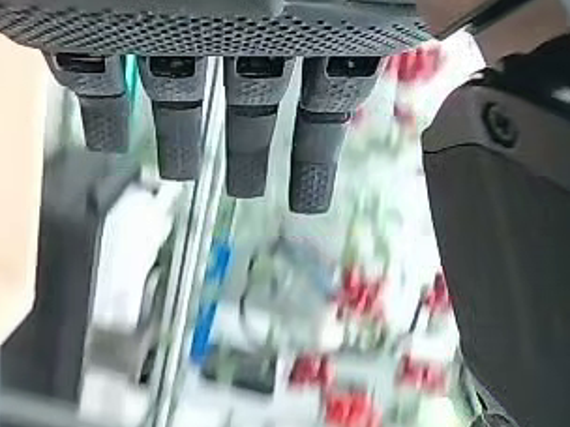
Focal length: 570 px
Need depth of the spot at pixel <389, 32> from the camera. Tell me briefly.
Depth: 9.2 cm.
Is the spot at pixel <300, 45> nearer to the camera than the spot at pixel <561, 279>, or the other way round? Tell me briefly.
The spot at pixel <561, 279>.
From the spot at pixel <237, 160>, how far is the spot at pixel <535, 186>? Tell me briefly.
Looks like 12.8 cm.
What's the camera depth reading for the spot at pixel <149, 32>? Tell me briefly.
Roughly 8.7 cm from the viewpoint.
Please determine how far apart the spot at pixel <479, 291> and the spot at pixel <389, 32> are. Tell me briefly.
About 4.1 cm apart.
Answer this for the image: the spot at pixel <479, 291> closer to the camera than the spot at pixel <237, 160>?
Yes.
